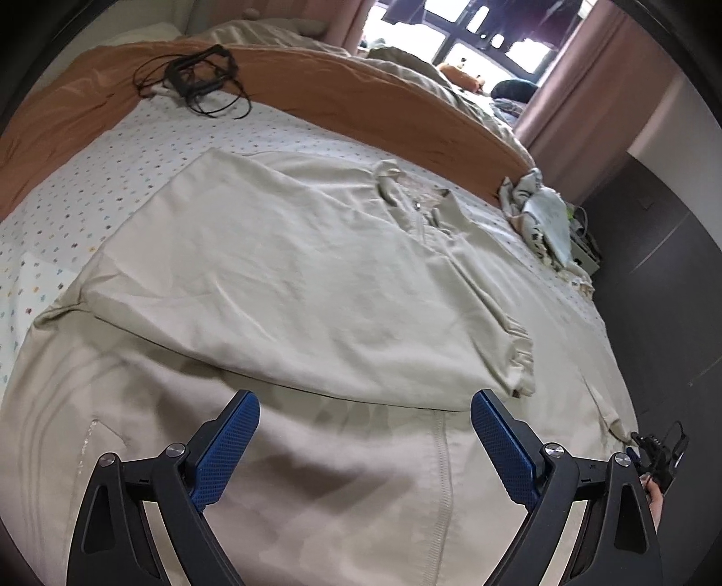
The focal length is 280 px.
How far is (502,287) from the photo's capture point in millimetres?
391

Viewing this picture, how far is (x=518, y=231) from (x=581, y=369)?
355 millimetres

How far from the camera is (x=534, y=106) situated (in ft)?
2.983

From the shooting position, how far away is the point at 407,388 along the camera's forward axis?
0.220m

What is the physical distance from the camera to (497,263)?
43.1 cm

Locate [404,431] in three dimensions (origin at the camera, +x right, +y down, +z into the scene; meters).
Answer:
(0.032, 0.091, 0.198)

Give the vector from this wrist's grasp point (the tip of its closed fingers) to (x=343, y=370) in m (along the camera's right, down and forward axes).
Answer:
(-0.015, 0.009, 0.079)

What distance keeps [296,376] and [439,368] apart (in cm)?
12.9

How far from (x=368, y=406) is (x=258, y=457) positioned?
0.294 ft

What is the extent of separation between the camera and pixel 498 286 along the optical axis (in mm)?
385

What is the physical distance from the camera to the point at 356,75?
467mm

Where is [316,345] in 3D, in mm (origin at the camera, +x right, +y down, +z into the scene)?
(-37, 25, 214)

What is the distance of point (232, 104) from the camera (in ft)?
1.301

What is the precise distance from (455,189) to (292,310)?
1.635 feet

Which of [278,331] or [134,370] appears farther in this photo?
[278,331]

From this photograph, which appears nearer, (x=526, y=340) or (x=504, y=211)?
(x=526, y=340)

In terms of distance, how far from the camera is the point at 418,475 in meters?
0.177

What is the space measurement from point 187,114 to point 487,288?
632mm

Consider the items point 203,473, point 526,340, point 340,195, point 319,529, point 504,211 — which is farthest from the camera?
point 504,211

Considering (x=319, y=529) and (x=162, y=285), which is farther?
(x=162, y=285)

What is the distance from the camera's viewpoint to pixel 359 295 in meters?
0.262

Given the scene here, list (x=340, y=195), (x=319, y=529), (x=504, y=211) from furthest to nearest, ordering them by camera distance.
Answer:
(x=504, y=211)
(x=340, y=195)
(x=319, y=529)

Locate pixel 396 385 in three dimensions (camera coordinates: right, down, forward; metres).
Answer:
(0.027, 0.059, 0.219)

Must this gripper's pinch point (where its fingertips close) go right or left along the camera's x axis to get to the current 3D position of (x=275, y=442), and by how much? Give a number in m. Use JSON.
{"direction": "left", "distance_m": 0.056}

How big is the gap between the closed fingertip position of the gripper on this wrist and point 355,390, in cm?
7.6

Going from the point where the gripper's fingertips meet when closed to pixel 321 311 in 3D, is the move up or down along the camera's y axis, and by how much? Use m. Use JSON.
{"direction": "up", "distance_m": 0.036}

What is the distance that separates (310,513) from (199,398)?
0.101 m
